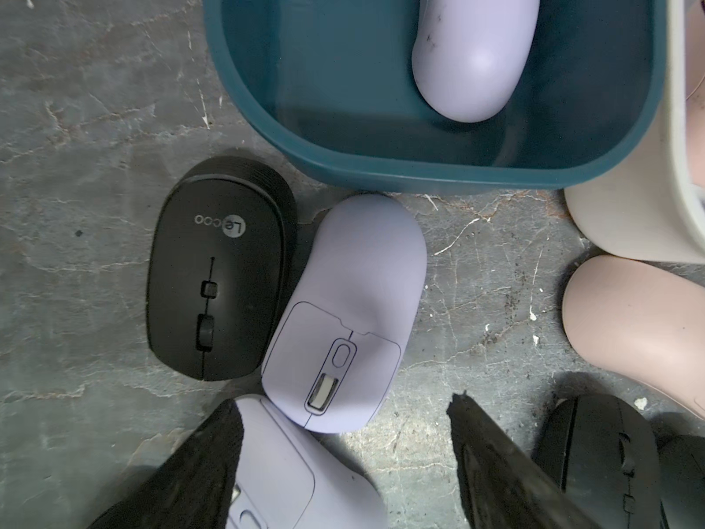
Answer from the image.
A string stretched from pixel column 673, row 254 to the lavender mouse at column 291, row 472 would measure 19.0 centimetres.
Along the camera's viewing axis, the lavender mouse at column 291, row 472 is 12.6 centimetres out.
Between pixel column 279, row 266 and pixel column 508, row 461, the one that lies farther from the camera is pixel column 279, row 266.
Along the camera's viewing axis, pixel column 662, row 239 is 13.0 centimetres out.
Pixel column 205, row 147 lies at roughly 15.0 centimetres from the camera.
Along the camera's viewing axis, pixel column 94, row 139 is 14.4 centimetres out.
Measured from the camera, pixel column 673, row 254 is 13.6 centimetres away.
